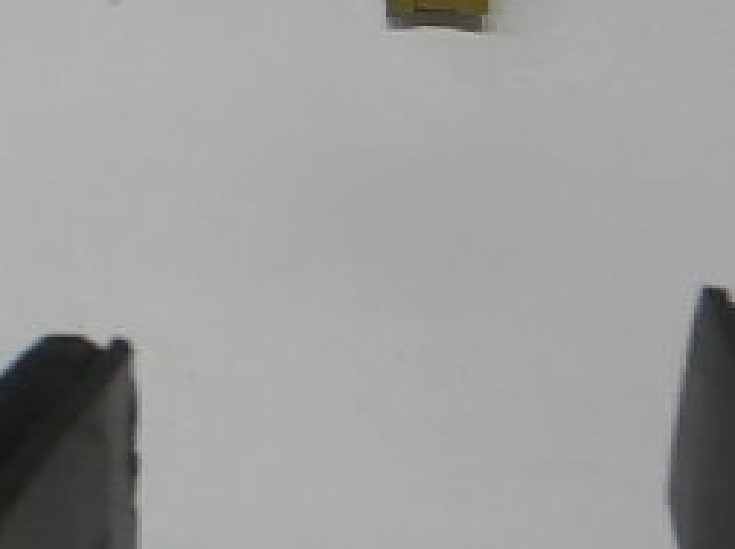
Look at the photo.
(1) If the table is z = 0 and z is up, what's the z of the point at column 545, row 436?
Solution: 0.0 inches.
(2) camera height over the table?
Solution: 13.5 inches.
